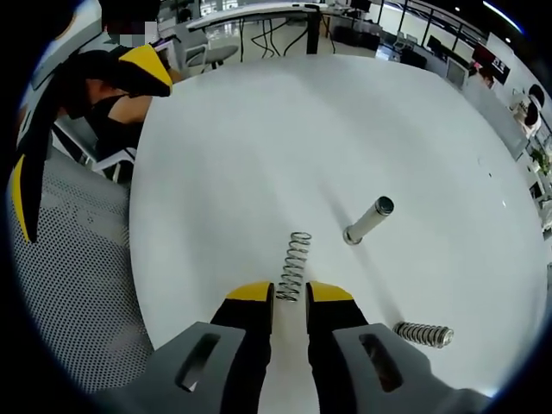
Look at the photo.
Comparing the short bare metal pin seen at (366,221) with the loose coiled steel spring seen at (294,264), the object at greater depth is the loose coiled steel spring.
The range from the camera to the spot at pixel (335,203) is 15.7 centimeters.
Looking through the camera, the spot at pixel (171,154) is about 18.8 centimeters away.
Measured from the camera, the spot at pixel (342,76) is 29.5 centimeters away.
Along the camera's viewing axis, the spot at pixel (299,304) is 11.8 centimeters out.
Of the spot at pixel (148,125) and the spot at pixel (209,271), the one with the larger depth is the spot at pixel (148,125).
